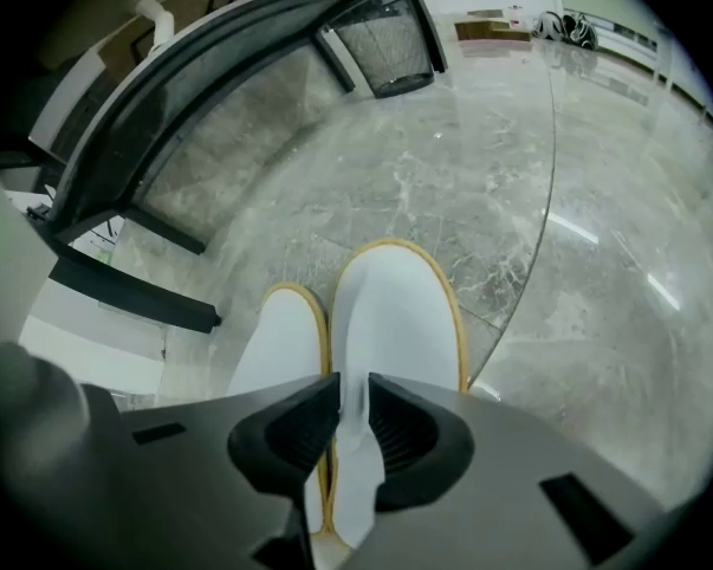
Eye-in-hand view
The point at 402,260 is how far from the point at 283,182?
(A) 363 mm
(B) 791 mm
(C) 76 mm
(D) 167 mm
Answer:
A
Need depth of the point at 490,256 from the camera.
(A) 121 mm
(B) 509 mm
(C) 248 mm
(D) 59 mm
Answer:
A
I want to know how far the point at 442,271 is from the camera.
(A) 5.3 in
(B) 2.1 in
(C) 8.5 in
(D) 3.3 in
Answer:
A
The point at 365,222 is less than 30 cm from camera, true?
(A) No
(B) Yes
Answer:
B
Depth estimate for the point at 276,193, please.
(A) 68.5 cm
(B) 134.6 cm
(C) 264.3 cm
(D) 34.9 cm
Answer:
D
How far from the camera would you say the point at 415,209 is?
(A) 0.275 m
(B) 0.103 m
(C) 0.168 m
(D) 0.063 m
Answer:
C
